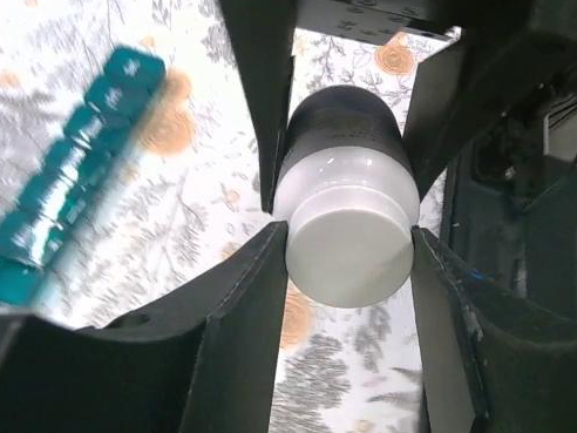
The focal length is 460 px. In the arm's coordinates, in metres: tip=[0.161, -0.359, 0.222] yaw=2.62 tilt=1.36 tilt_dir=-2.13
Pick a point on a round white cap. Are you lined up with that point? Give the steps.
Round white cap: at (348, 252)
Spot straight below the gripper: (350, 235)
Error right in the image: about -0.003 m
Error up in the image: about -0.010 m
Image right, in the arm's axes = (cos(yaw), sin(yaw)) = (cos(2.62), sin(2.62)) = (-0.867, 0.498)
Image up, in the arm's axes = (-sin(yaw), cos(yaw)) = (-0.498, -0.867)
Move = error right * image right + error up * image up = -0.003 * (-0.867, 0.498) + (-0.010) * (-0.498, -0.867) = (0.008, 0.007) m
New position = tip + move = (0.161, -0.359) + (0.008, 0.007) = (0.169, -0.352) m
Length of the move = sqrt(0.008^2 + 0.007^2) = 0.011 m
Lined up (within 0.02 m)? 0.011 < 0.02, so yes
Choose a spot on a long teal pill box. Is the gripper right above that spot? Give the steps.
Long teal pill box: at (31, 235)
Spot straight below the gripper: (350, 235)
Error right in the image: about -0.173 m
Error up in the image: about 0.047 m
Image right, in the arm's axes = (cos(yaw), sin(yaw)) = (cos(2.62), sin(2.62)) = (-0.867, 0.498)
Image up, in the arm's axes = (-sin(yaw), cos(yaw)) = (-0.498, -0.867)
Move = error right * image right + error up * image up = -0.173 * (-0.867, 0.498) + 0.047 * (-0.498, -0.867) = (0.127, -0.127) m
New position = tip + move = (0.161, -0.359) + (0.127, -0.127) = (0.288, -0.486) m
Length of the move = sqrt(0.127^2 + (-0.127)^2) = 0.180 m
Lined up (within 0.02 m)? 0.180 >= 0.02, so no
